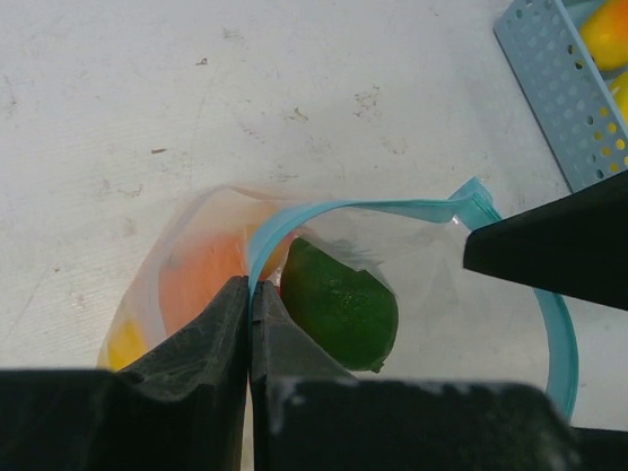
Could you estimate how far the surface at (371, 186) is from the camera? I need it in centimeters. Maybe 43.4 centimeters.
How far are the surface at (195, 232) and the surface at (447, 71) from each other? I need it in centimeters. I get 28.6 centimeters.
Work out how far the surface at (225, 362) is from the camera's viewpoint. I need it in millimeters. Approximately 84 millimeters.
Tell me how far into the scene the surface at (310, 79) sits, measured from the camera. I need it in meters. It's roughly 0.443 meters from the lens.
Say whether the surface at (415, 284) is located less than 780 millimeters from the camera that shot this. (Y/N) Y
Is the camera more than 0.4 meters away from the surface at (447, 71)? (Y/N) Y
